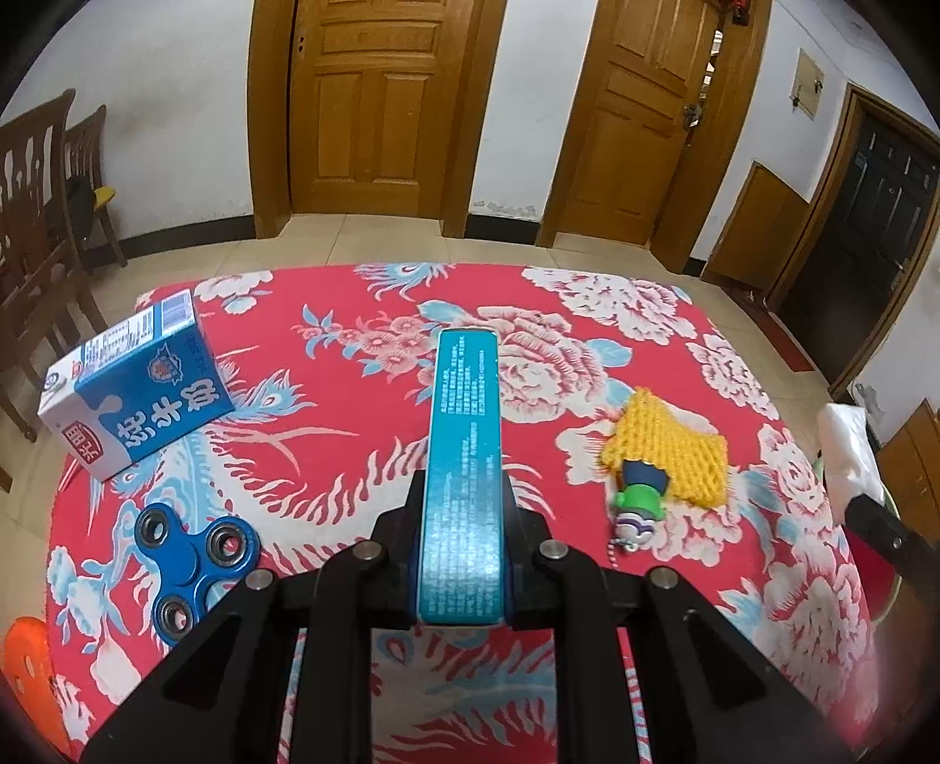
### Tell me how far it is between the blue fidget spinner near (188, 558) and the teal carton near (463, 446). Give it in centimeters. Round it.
13 centimeters

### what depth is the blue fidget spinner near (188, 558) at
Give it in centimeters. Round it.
11 centimeters

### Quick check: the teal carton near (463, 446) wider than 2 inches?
no

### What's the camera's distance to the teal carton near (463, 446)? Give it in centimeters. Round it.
9 centimeters

